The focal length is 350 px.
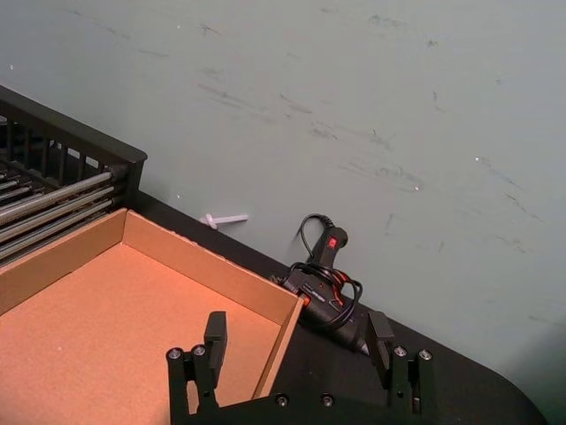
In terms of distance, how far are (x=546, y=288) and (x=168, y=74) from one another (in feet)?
1.588

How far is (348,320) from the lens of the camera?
340 mm

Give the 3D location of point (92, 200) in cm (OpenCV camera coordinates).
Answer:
(-17.6, -1.6, 31.5)

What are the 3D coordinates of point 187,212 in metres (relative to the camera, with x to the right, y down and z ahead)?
(-0.132, -0.007, 0.470)

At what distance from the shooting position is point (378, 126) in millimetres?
360

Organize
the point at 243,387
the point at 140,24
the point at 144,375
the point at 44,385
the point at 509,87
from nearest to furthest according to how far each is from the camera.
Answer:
1. the point at 44,385
2. the point at 144,375
3. the point at 243,387
4. the point at 509,87
5. the point at 140,24

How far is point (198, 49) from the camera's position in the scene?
0.393 m

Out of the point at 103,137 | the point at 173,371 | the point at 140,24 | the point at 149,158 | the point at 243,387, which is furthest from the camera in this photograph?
the point at 149,158

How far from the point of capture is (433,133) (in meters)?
0.347

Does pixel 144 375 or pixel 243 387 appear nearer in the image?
pixel 144 375

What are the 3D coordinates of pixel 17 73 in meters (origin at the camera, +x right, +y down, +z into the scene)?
(-0.377, -0.202, 0.485)

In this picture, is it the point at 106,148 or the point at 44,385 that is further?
the point at 106,148

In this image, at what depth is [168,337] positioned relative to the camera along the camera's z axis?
11.26 inches

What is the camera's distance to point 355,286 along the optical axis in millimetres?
360

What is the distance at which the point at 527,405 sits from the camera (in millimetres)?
370

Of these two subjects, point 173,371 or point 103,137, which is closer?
point 173,371

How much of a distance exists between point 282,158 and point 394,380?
0.972 feet

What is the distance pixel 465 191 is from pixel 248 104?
0.253 m

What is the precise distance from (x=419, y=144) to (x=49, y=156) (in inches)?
15.81

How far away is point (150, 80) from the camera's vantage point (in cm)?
42.4

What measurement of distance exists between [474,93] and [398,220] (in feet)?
0.473

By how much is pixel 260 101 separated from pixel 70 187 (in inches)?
8.32

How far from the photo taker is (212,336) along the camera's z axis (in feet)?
0.529
